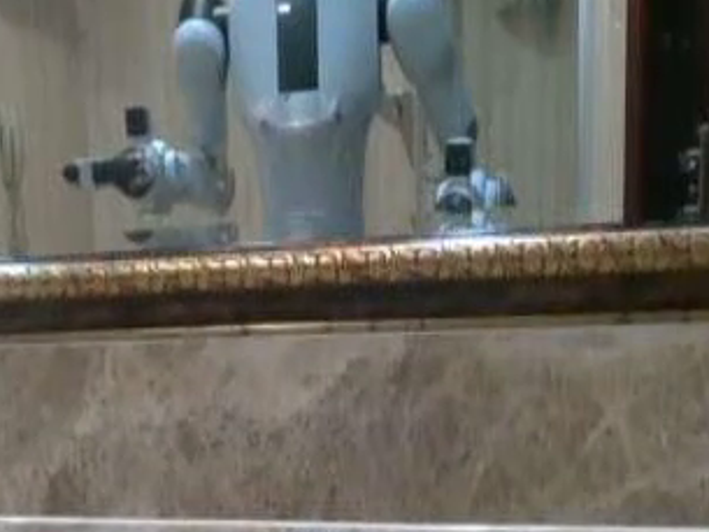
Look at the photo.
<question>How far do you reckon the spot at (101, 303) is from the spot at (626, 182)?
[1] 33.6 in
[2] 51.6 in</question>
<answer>2</answer>
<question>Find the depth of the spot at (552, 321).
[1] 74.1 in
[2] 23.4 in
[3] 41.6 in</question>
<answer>2</answer>
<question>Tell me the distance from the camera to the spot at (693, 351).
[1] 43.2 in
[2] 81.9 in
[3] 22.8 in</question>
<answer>3</answer>
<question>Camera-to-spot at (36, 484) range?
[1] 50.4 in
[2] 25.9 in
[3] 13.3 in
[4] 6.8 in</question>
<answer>2</answer>
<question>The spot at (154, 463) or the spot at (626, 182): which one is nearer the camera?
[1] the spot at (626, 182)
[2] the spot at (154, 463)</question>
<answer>2</answer>
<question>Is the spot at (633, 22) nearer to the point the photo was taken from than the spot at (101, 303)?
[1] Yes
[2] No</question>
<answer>2</answer>
